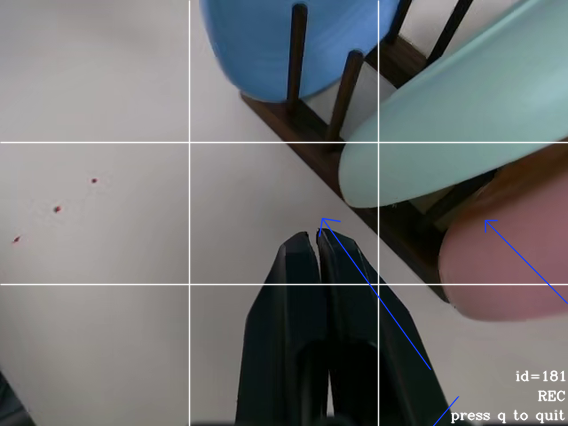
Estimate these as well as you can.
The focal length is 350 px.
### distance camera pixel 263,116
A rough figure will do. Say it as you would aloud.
nine inches

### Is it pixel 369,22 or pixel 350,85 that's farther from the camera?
pixel 369,22

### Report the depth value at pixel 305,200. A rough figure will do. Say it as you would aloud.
nine inches

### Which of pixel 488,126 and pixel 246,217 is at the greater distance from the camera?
pixel 246,217

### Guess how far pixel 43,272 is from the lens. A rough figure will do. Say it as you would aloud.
eight inches

